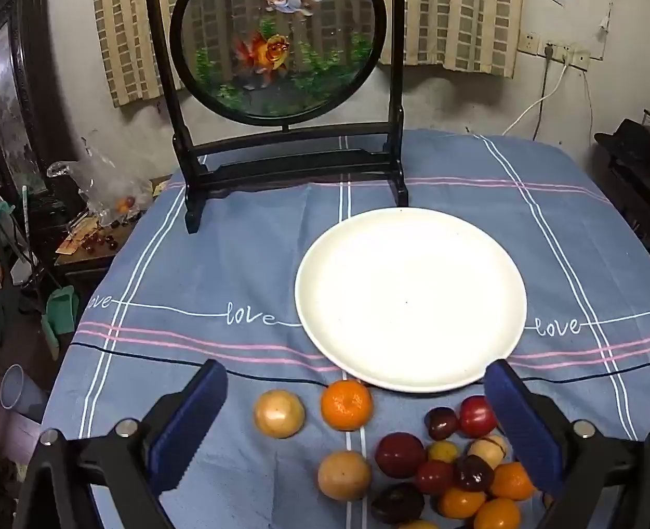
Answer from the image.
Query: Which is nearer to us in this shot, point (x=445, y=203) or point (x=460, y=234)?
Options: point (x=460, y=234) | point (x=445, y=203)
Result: point (x=460, y=234)
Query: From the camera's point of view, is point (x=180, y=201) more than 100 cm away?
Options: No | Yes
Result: No
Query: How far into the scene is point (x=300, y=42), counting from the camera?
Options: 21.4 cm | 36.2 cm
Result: 36.2 cm
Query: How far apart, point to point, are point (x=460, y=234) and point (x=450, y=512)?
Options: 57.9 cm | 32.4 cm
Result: 32.4 cm
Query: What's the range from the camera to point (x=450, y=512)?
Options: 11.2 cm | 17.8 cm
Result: 17.8 cm
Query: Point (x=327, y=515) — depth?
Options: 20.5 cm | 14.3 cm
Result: 20.5 cm
